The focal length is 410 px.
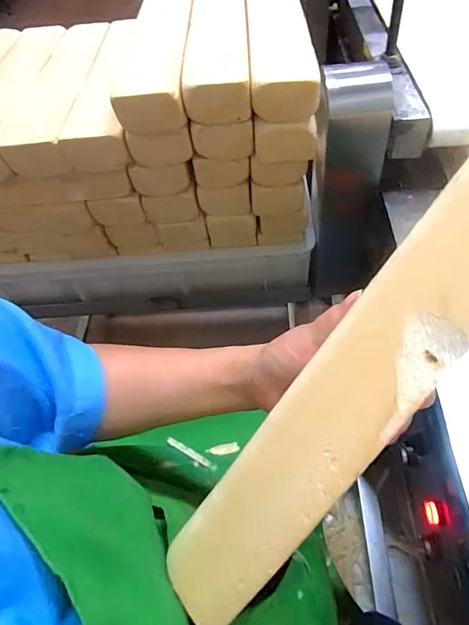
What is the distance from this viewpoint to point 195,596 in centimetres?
30.8

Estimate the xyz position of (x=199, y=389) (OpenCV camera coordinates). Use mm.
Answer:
(-27, 55, 350)

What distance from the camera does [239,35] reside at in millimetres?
654

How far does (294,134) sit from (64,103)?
1.062 feet

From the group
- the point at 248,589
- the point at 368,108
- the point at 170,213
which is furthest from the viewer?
the point at 170,213

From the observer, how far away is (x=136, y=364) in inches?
14.81

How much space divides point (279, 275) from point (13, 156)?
1.397 feet

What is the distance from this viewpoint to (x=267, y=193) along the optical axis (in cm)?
55.8

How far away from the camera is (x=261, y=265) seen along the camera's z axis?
0.678 meters

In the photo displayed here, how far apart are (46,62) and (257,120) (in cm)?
39.4

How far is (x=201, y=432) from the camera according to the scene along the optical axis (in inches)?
21.65

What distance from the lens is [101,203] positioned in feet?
1.881

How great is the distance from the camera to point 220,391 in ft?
1.131

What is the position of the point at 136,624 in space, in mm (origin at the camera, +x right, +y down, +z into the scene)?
(-53, 164, 269)

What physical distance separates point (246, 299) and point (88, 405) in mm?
426

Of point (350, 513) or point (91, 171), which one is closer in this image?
point (91, 171)

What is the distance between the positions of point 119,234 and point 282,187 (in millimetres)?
264

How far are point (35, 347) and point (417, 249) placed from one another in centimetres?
29.8

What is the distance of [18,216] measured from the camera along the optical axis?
595 mm

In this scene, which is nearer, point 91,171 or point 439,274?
point 439,274

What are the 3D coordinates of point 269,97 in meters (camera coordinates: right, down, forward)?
(0.038, -0.241, 0.411)

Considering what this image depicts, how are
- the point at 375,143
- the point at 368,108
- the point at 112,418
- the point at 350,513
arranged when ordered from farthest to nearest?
1. the point at 350,513
2. the point at 375,143
3. the point at 368,108
4. the point at 112,418

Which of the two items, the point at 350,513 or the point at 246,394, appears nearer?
the point at 246,394
